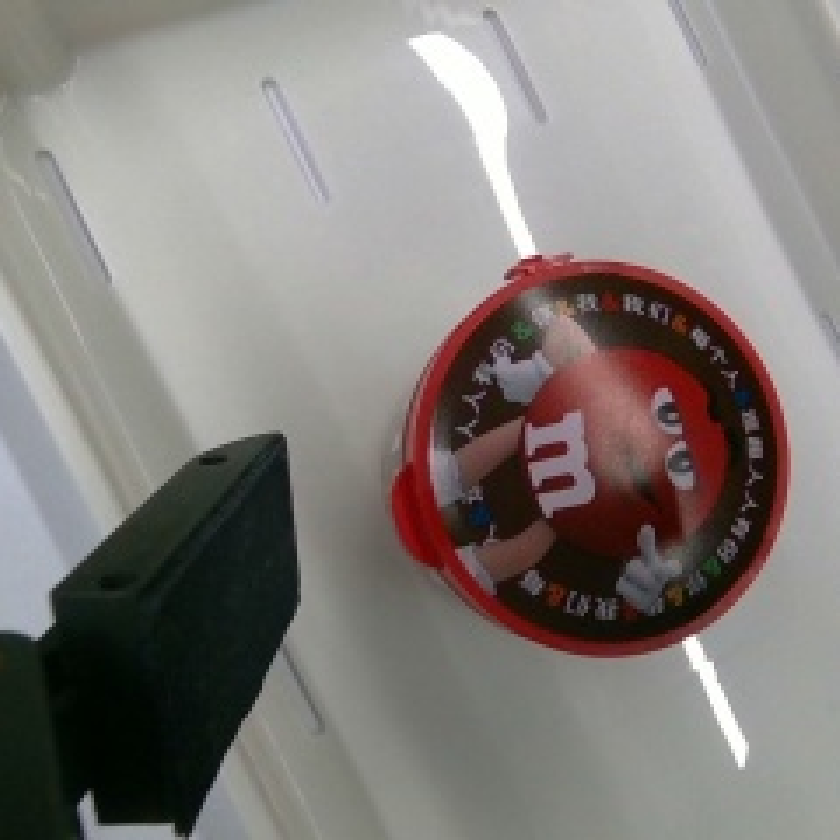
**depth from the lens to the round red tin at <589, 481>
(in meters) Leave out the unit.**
0.118

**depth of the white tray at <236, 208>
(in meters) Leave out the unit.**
0.187

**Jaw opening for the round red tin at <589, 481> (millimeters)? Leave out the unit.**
64

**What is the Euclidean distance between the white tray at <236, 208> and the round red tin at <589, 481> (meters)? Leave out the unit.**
0.122

